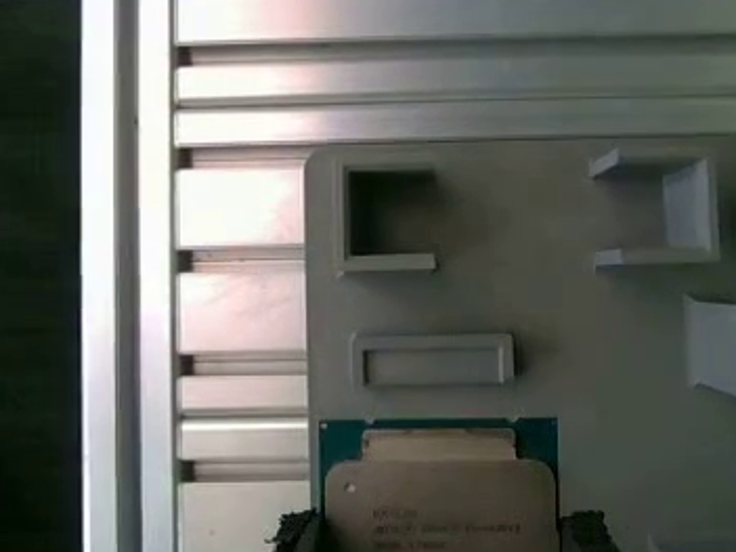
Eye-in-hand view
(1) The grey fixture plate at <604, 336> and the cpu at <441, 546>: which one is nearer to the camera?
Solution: the cpu
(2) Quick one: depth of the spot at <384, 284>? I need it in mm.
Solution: 312 mm
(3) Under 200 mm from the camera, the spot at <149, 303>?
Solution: nope
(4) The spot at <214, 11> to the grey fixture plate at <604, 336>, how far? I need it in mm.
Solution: 194 mm
